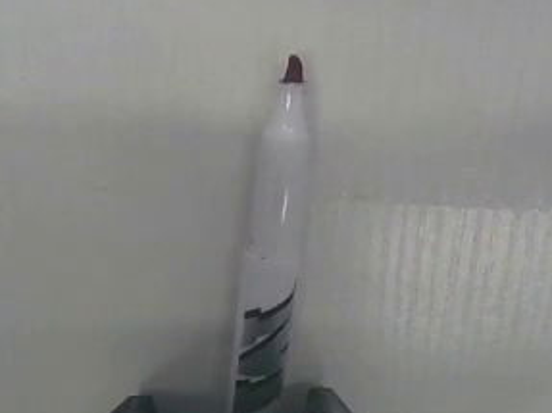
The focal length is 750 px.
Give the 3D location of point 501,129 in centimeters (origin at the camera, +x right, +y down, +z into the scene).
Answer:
(3.8, -1.3, 12.7)

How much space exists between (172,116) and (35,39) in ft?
0.080

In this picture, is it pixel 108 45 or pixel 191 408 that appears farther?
pixel 191 408

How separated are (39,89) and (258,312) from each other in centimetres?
5.3

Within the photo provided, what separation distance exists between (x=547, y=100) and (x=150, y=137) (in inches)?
2.59

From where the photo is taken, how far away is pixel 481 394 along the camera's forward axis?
0.145 meters

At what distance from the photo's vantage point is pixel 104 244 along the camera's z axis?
0.132 metres

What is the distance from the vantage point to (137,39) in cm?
12.1

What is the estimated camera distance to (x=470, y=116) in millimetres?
126

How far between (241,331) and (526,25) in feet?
0.230

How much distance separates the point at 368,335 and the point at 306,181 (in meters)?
0.033

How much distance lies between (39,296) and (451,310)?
7.6 centimetres

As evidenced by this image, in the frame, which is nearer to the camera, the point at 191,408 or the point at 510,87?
the point at 510,87

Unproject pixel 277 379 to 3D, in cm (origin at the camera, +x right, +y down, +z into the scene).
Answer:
(0.0, 3.3, 13.8)

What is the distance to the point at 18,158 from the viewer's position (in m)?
0.127

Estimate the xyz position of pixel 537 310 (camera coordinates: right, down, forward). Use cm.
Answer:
(4.9, 2.0, 13.9)

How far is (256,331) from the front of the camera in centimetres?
13.4

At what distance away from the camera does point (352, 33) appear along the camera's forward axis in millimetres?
121

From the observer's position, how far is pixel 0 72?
122 mm

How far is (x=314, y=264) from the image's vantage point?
0.135 m
